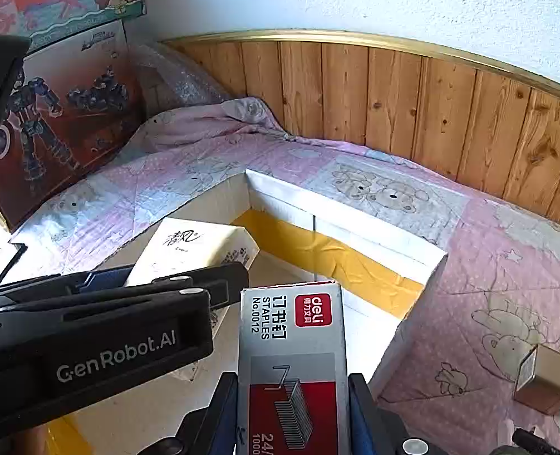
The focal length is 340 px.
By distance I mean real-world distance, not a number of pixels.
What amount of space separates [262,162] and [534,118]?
485mm

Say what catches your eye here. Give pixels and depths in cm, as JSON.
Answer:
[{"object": "small brown cube box", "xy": [544, 378], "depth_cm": 21.8}, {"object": "black marker", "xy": [556, 453], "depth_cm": 17.0}, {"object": "tissue pack", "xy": [192, 249], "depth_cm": 16.1}, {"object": "tape roll", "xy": [495, 453], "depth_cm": 19.5}]

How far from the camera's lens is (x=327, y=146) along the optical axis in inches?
26.44

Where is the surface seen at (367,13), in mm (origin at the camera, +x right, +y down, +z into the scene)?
(140, -374, 490)

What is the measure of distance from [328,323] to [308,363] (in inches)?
0.66

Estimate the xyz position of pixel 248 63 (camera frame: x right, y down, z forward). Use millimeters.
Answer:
(-68, -355, 674)

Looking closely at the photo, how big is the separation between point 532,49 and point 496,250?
325 millimetres

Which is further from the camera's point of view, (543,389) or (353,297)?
(353,297)

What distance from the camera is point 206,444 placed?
0.07 m

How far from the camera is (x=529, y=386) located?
22.6 centimetres

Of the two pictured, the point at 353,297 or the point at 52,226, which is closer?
the point at 353,297

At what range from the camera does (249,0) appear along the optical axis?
583mm

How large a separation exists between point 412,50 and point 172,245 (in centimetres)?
51.2

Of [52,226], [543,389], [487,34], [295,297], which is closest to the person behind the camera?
[295,297]

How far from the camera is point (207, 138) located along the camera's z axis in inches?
27.85

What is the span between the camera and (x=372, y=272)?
31.3cm

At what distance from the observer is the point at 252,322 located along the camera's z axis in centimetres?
12.2

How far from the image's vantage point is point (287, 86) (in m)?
0.66
